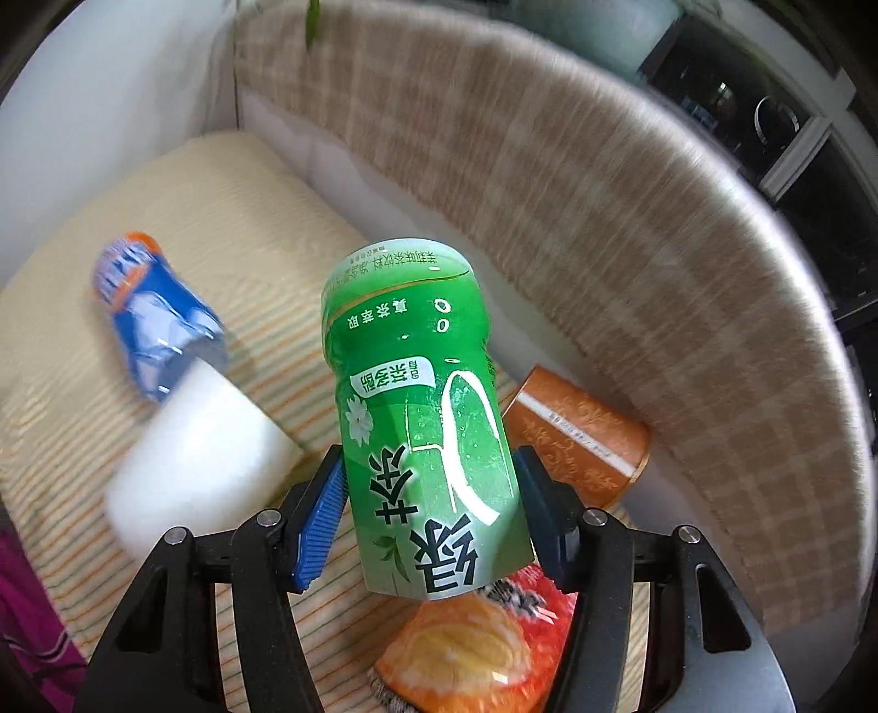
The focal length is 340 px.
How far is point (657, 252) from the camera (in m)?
0.134
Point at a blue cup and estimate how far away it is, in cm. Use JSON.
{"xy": [154, 318], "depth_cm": 14.4}
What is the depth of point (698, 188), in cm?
9.9
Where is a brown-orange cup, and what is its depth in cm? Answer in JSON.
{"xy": [577, 434], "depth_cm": 18.9}
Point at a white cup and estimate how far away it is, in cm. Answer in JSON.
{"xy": [198, 461], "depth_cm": 12.2}
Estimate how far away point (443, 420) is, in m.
0.098
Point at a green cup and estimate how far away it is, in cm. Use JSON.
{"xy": [423, 406], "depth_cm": 9.9}
